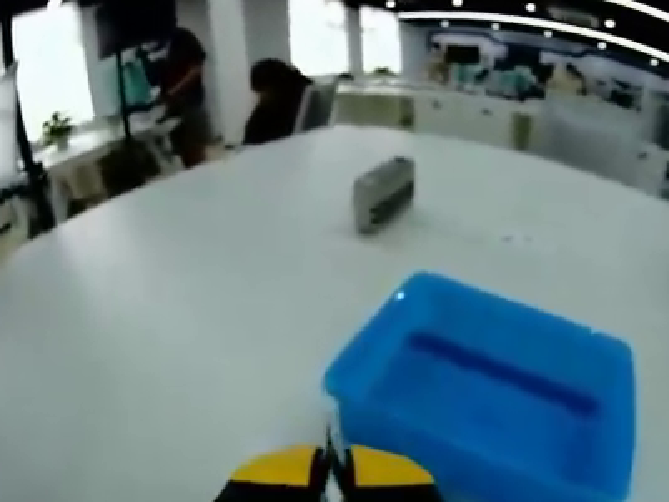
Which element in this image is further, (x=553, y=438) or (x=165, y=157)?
(x=165, y=157)

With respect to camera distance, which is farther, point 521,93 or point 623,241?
point 521,93

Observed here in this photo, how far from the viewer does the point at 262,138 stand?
5.654ft

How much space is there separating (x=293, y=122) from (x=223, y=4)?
286.8 centimetres

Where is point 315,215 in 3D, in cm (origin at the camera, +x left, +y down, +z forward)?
(2.6, -4.8, 47.7)

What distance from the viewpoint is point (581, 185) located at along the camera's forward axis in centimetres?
60.3

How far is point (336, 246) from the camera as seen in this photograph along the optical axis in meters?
0.40

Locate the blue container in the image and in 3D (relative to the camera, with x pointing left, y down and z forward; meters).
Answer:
(491, 401), at (-0.106, 0.099, 0.204)

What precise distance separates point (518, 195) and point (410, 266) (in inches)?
12.43

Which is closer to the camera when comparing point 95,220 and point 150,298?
point 150,298

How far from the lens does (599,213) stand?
0.48 metres

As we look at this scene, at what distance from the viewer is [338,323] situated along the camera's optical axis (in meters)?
0.28

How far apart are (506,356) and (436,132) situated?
8.305 ft

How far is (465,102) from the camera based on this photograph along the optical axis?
7.354 ft

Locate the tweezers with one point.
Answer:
(325, 496)

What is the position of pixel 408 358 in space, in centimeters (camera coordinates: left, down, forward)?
(-5.4, 7.8, 24.6)

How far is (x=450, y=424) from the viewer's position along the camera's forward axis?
193mm

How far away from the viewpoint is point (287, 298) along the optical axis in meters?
0.32

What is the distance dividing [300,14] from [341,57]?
110.1cm
